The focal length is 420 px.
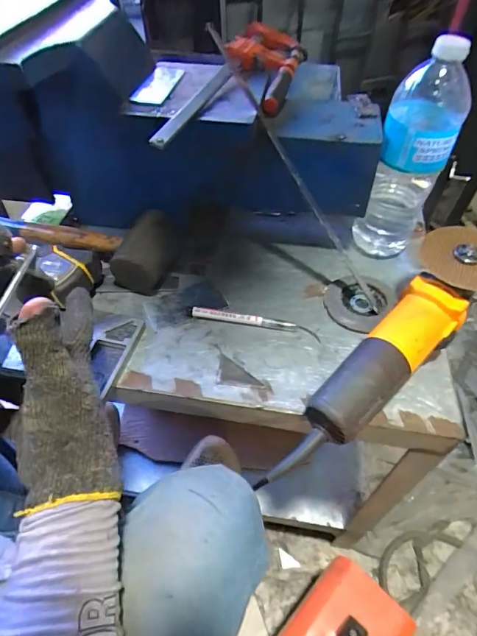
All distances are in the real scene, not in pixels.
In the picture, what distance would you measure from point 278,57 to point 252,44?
3.5cm

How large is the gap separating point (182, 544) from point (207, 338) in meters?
0.236

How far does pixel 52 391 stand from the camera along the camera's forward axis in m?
0.269

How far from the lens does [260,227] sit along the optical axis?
60.7 cm

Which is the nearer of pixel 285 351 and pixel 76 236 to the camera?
pixel 285 351

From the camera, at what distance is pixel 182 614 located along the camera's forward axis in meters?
0.286

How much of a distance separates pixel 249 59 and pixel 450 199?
38.0 centimetres

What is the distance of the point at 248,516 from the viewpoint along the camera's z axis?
1.129ft

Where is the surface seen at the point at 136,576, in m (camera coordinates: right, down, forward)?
(-0.072, 0.183, 0.295)

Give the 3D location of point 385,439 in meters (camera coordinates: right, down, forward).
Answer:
(0.156, 0.129, 0.443)

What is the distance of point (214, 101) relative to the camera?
47.1 centimetres

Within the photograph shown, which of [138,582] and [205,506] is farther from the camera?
[205,506]

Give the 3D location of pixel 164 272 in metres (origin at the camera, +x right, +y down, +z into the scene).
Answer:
(-0.092, -0.057, 0.519)

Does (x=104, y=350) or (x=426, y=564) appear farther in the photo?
(x=426, y=564)

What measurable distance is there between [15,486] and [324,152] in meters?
0.594

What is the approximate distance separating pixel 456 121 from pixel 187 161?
31.5cm

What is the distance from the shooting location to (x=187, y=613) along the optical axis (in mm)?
286

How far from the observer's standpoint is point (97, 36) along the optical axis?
1.736 feet

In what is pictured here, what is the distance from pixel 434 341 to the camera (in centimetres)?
43.1

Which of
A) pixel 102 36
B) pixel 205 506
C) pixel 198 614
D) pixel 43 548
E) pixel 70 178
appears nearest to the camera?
pixel 43 548

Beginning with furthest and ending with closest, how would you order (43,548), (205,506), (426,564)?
(426,564) > (205,506) > (43,548)

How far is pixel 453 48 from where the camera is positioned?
408 mm

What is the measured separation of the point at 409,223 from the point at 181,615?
1.644ft
